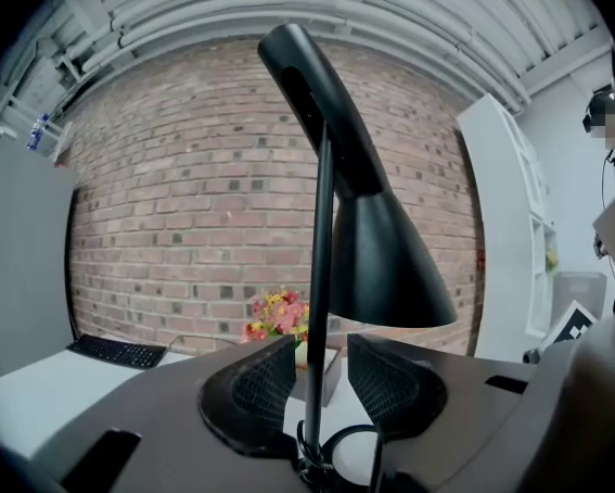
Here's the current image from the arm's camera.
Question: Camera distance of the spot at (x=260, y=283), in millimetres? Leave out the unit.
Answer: 490

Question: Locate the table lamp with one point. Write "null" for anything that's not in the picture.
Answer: (x=387, y=260)

